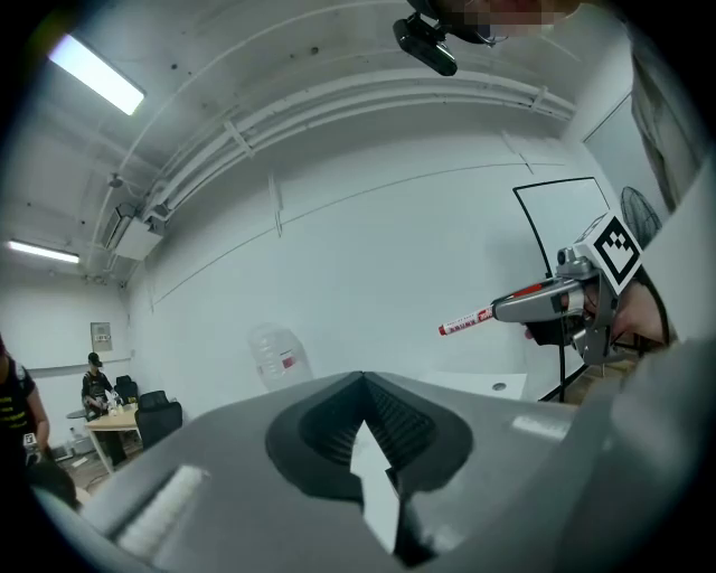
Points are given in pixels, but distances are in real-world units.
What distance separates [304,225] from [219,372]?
162.1 cm

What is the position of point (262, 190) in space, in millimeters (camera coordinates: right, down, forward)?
(-937, -927, 1360)

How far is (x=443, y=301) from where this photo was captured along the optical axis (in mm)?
1059

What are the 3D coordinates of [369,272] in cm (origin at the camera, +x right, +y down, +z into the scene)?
(6.7, -9.9, 114.0)

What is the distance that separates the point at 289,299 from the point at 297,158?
1.355 metres

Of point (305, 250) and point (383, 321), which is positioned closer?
point (383, 321)

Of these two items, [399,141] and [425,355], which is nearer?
[425,355]

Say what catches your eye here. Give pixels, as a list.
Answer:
- marker (469, 323)

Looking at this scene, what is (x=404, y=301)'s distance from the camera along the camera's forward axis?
43.10 inches

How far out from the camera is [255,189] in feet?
4.514

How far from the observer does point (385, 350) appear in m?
1.089

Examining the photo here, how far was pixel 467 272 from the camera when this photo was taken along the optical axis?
3.442 feet

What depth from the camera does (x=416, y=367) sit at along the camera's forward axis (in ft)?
3.452

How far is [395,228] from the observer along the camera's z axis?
113.8cm

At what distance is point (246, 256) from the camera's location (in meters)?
1.297

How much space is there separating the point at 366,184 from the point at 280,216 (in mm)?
753

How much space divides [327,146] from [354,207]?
0.807 metres
